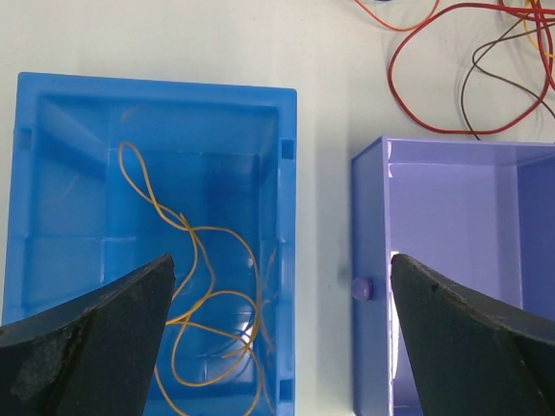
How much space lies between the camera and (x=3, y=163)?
30.2 centimetres

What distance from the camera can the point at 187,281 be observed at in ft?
1.01

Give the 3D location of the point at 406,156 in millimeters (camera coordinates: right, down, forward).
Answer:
(109, -44, 315)

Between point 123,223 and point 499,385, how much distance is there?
0.951ft

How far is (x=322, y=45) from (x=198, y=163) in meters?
0.16

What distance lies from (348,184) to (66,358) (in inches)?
11.23

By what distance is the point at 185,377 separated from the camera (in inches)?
11.82

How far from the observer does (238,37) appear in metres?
0.34

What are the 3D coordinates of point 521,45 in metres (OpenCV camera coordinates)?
(0.244, -0.162, 0.371)

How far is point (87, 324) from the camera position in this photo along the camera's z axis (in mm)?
84

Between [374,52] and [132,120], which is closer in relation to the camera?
[132,120]

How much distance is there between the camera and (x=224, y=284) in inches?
12.26

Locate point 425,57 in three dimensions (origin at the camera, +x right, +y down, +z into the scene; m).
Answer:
(0.141, -0.144, 0.357)

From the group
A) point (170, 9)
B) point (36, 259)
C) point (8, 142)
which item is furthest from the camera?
point (170, 9)

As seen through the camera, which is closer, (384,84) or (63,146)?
(63,146)

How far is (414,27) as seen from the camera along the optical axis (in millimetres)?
358

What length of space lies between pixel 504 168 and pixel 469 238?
0.08m

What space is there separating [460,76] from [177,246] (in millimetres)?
307

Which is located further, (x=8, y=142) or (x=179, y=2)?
(x=179, y=2)

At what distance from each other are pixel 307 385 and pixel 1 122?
33.1 cm

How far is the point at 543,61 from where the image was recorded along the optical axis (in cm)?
37.1

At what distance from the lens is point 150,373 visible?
0.12 m

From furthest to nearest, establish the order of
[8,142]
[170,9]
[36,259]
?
[170,9], [8,142], [36,259]
